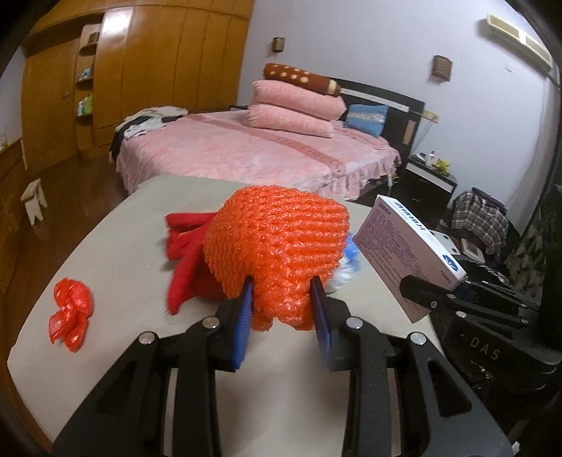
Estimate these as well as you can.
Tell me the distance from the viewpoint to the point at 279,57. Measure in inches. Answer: 90.7
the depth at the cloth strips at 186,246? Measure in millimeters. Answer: 228
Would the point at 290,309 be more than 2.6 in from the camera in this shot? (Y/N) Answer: Y
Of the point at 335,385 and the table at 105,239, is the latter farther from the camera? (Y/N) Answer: Y
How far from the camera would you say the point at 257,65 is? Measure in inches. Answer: 101.8
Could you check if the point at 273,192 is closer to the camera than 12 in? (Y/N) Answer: Y
